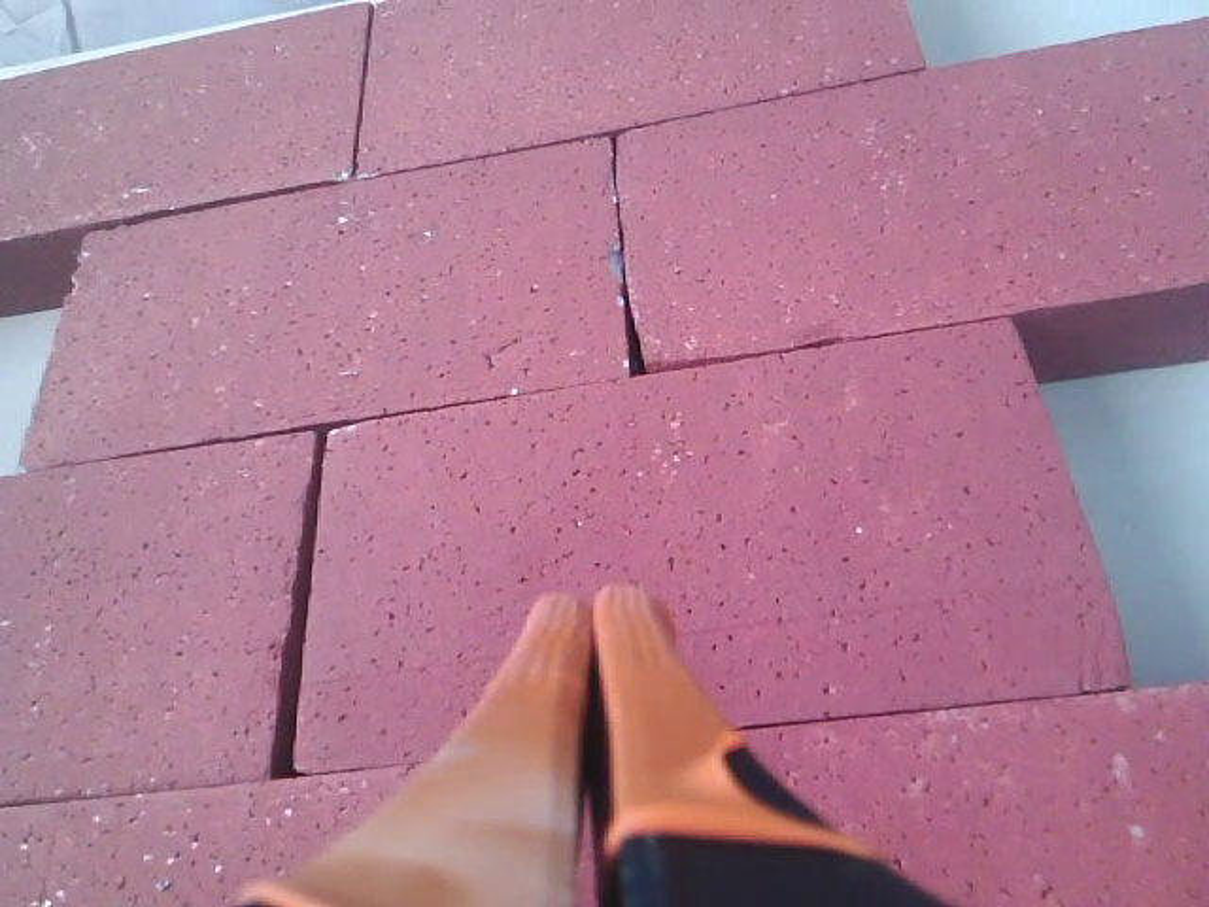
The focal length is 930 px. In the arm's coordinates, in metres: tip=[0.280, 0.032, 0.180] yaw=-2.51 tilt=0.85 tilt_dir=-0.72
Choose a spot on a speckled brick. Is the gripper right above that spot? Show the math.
Speckled brick: pixel (854, 520)
Spot straight below the gripper: (724, 779)
Gap right in the image ≈ 0.044 m
Gap up in the image ≈ 0.073 m
Image right, in the arm's axes = (cos(yaw), sin(yaw)) = (cos(-2.51), sin(-2.51)) = (-0.807, -0.590)
Image up, in the arm's axes = (-sin(yaw), cos(yaw)) = (0.590, -0.807)
Move = gap right · image right + gap up · image up = 0.044 · (-0.807, -0.590) + 0.073 · (0.590, -0.807) = (0.008, -0.085) m
Target = tip + move = (0.280, 0.032) + (0.008, -0.085) = (0.288, -0.053) m
Distance to move = √(0.008² + (-0.085)²) = 0.085 m
Lined up (within 0.02 m)? 0.085 ≥ 0.02, so no
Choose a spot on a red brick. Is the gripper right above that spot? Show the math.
Red brick: pixel (497, 76)
Spot straight below the gripper: (724, 779)
Gap right in the image ≈ -0.089 m
Gap up in the image ≈ 0.303 m
Image right, in the arm's axes = (cos(yaw), sin(yaw)) = (cos(-2.51), sin(-2.51)) = (-0.807, -0.590)
Image up, in the arm's axes = (-sin(yaw), cos(yaw)) = (0.590, -0.807)
Move = gap right · image right + gap up · image up = -0.089 · (-0.807, -0.590) + 0.303 · (0.590, -0.807) = (0.251, -0.192) m
Target = tip + move = (0.280, 0.032) + (0.251, -0.192) = (0.531, -0.160) m
Distance to move = √(0.251² + (-0.192)²) = 0.316 m
Lined up (within 0.02 m)? 0.316 ≥ 0.02, so no
